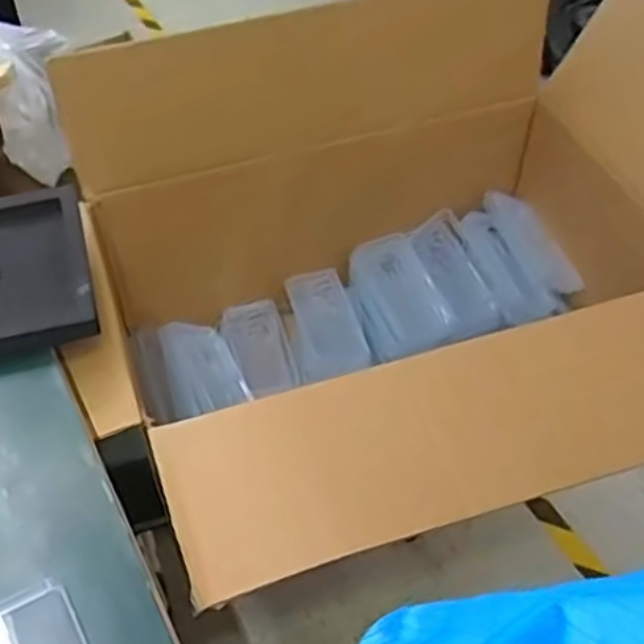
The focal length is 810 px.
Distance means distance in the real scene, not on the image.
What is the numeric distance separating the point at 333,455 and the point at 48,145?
666 millimetres

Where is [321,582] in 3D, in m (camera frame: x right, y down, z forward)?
(-0.004, 0.454, 1.389)

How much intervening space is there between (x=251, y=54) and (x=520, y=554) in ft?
3.129

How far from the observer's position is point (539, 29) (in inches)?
41.09

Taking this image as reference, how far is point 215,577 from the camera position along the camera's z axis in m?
0.726

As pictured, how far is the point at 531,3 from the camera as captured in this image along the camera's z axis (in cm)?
101.8

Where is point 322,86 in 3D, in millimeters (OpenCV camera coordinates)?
(-2, -328, 1145)

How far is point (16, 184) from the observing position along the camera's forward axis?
4.393 feet

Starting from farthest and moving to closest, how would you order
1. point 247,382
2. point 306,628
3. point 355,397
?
1. point 306,628
2. point 247,382
3. point 355,397

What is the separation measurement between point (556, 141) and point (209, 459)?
643mm

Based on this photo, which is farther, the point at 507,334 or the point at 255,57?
the point at 255,57

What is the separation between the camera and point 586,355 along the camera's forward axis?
33.63 inches

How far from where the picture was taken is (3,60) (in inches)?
40.94

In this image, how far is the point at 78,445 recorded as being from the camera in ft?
2.283

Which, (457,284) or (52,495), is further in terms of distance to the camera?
(457,284)

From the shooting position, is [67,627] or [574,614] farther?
[67,627]

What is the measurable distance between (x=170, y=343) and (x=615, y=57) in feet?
2.155

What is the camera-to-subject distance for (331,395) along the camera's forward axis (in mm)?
862

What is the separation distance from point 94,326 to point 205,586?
10.95 inches

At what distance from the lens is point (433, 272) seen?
3.981 feet

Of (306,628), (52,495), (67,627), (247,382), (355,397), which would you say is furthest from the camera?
(306,628)

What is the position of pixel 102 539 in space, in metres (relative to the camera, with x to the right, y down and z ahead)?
(-0.181, 0.179, 0.646)

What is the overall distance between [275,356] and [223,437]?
377 millimetres
